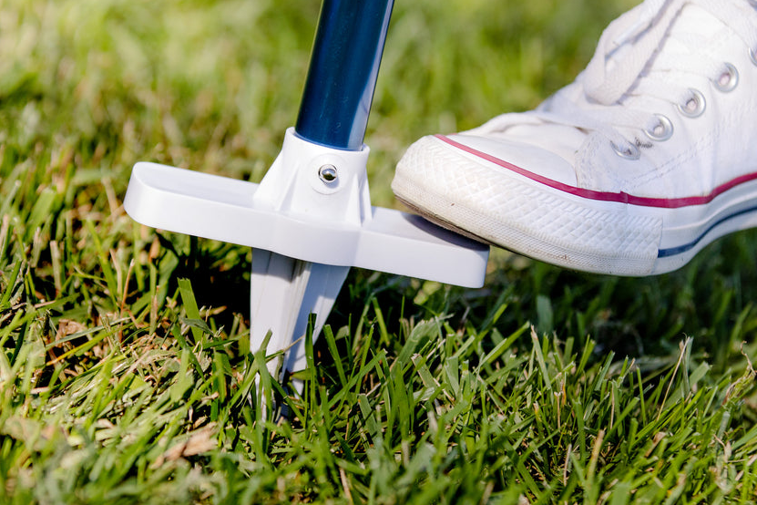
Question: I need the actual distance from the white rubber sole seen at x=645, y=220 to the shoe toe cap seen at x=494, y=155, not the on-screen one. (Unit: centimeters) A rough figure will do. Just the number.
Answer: 8

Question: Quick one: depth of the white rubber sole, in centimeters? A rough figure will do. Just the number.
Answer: 65

